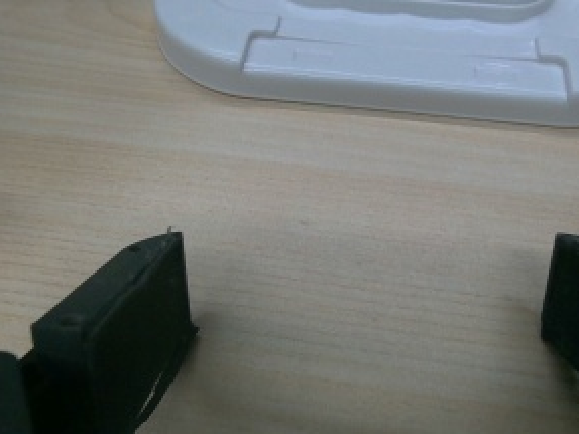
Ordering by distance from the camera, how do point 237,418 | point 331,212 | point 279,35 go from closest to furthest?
point 237,418 < point 331,212 < point 279,35

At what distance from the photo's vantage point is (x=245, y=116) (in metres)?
0.134

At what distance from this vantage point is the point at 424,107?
126 mm

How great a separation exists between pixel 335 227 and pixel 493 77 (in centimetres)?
6.2

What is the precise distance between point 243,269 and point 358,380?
0.123ft

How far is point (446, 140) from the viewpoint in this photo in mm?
124

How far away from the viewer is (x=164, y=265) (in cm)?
7.6

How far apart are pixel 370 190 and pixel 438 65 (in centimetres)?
4.3

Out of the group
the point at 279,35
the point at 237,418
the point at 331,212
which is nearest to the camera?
the point at 237,418

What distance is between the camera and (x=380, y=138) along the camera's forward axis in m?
0.126

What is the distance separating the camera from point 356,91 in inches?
4.99

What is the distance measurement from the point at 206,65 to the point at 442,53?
7.0 centimetres

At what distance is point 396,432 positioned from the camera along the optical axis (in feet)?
0.285

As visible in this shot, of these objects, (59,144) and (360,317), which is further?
(59,144)

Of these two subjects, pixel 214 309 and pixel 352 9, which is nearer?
pixel 214 309

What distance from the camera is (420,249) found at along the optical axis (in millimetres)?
107

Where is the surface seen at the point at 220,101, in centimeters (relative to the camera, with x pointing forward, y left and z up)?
(13.7, 2.1, 3.5)

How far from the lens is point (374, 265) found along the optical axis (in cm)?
10.6

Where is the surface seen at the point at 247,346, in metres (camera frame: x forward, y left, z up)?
(0.099, 0.009, -0.029)

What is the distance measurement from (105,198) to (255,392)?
0.216 feet

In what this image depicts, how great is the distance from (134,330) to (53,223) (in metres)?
0.065

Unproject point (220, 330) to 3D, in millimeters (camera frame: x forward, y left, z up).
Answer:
(101, 15, -26)
